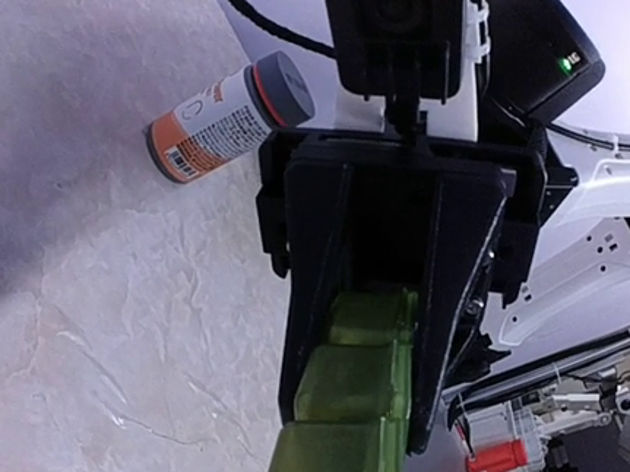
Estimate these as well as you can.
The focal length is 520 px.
Question: Camera distance of the spot at (x=323, y=449)?
(a) 1.6 inches (b) 3.3 inches
Answer: b

Question: Looking at this photo, what's the depth of the spot at (x=65, y=266)?
(a) 9.1 inches (b) 36.1 inches (c) 18.1 inches
Answer: a

Question: Tell me if the spot at (x=184, y=427) is farther away than the spot at (x=240, y=383).
(a) Yes (b) No
Answer: b

Question: Check whether the distance from the camera to the spot at (x=120, y=319) exceeds 5 inches.
(a) No (b) Yes
Answer: b

Question: Checking: how far is the spot at (x=82, y=40) from my camera right now?
(a) 6.1 inches (b) 12.4 inches
Answer: b

